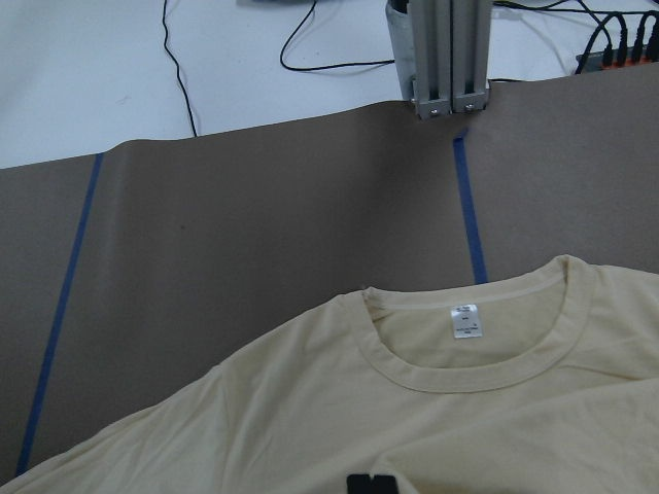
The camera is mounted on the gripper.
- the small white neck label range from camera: 15 in
